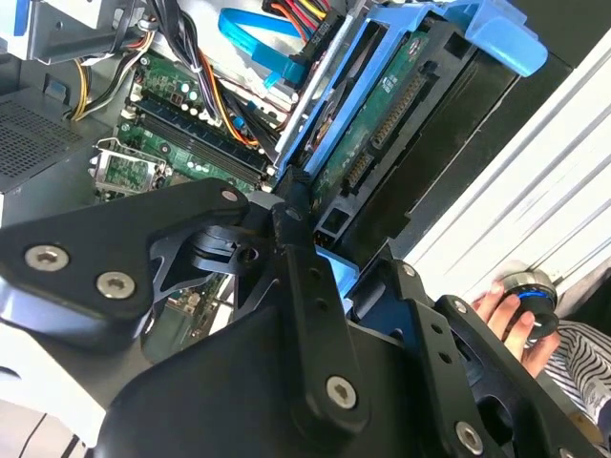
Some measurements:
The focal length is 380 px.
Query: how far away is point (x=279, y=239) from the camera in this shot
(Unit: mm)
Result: 107 millimetres
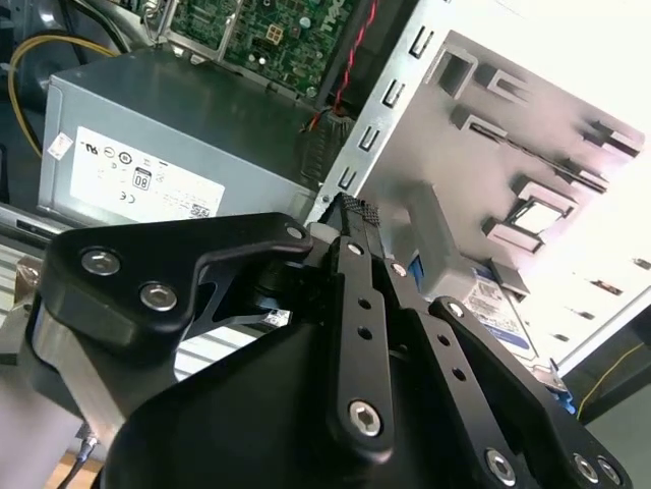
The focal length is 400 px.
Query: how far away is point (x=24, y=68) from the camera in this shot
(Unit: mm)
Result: 324 millimetres
